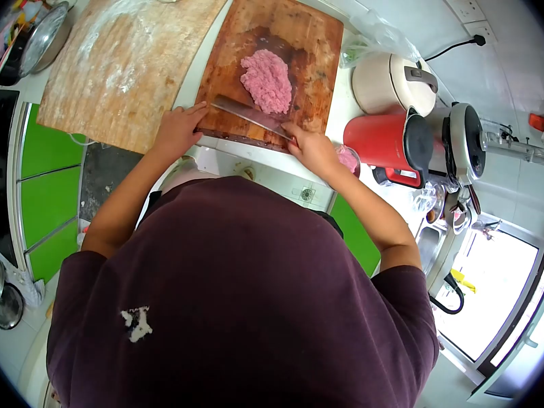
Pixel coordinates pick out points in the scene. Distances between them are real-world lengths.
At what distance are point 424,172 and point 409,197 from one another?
0.335 metres

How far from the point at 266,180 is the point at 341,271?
110.5cm

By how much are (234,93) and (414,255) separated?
490mm

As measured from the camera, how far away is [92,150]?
33.11 inches

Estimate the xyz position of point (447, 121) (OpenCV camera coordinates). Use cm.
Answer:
(52.3, -23.3, 41.3)

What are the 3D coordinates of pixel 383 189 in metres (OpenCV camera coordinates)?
(0.379, -0.045, 0.639)

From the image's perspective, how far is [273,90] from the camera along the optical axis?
1.416 ft

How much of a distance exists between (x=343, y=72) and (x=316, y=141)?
12.55 inches

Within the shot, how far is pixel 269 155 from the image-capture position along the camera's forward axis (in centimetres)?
52.4

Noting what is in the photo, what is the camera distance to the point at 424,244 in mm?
958

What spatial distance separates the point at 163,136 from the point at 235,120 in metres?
0.179

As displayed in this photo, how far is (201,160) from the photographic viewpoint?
3.865 ft

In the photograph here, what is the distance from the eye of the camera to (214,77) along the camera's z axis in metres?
0.406

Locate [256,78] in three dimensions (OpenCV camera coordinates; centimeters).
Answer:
(-3.4, -27.8, 40.3)

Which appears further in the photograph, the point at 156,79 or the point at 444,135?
the point at 444,135

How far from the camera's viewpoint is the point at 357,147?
559mm

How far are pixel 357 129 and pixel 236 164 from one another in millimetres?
823

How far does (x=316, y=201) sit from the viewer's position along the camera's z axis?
4.619 feet

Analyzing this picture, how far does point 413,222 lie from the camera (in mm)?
746
